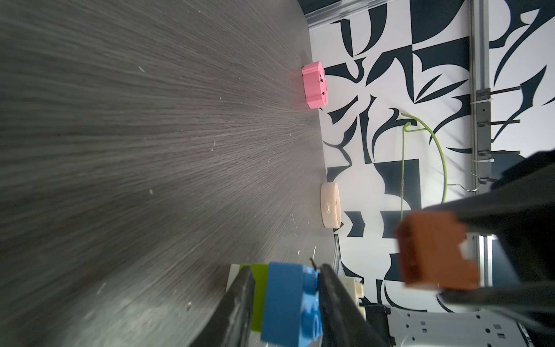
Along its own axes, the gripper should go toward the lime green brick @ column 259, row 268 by 0.5 inches left and 0.2 inches up.
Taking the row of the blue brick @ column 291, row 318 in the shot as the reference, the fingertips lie above it.
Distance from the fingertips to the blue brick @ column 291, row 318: 0.7 inches.
